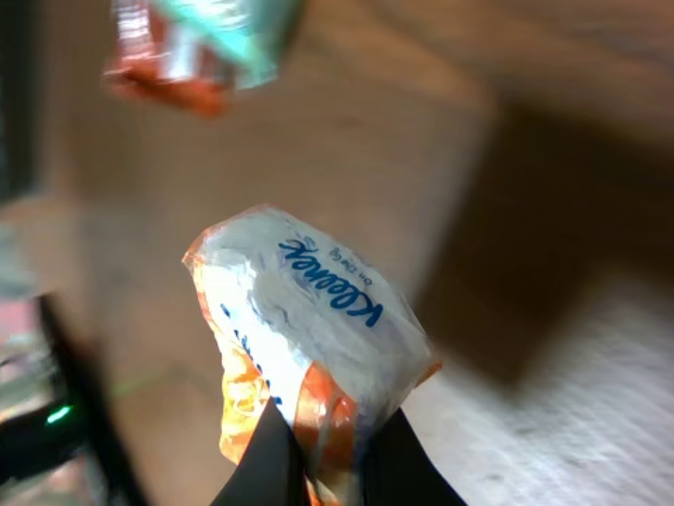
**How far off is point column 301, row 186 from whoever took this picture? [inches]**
I'd estimate 7.0 inches.

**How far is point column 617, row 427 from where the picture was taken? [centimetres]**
Somewhere near 10.8 centimetres.

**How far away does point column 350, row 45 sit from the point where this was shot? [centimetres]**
It's 14.8 centimetres away.

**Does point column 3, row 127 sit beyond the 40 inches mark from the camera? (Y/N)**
N

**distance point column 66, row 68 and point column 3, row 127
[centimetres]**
Somewhere around 14.2 centimetres.

